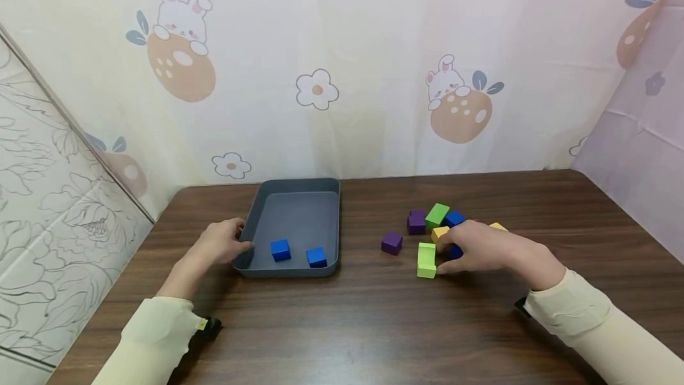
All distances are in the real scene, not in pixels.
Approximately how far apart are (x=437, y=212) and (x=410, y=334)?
0.262 m

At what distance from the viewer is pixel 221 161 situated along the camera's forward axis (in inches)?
27.94

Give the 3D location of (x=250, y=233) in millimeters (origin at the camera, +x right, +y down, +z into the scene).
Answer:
(-189, 95, 618)

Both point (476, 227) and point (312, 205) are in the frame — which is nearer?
point (476, 227)

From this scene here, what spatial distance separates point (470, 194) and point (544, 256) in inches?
11.79

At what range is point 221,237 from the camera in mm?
486

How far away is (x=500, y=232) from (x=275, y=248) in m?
0.371

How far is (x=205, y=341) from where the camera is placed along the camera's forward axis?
17.54 inches

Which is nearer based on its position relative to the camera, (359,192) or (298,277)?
(298,277)

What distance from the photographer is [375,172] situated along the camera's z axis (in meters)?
0.735

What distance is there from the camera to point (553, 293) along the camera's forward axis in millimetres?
350

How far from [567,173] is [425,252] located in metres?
0.470

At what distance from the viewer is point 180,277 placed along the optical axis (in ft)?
1.392

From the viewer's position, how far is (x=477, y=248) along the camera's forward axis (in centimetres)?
42.2

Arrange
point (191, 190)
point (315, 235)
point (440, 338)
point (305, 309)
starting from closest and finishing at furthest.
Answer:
point (440, 338) < point (305, 309) < point (315, 235) < point (191, 190)

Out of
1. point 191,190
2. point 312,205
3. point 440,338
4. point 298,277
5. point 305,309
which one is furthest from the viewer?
point 191,190

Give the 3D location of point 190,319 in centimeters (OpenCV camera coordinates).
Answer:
(-20.7, 19.2, 41.0)

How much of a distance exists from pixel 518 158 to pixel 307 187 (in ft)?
1.679

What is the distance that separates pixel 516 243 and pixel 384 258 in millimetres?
227

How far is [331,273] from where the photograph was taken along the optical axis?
52.4 centimetres

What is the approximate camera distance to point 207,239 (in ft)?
1.555

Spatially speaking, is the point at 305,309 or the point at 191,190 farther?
the point at 191,190

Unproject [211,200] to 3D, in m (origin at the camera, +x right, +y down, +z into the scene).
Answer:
(-0.315, 0.022, 0.731)
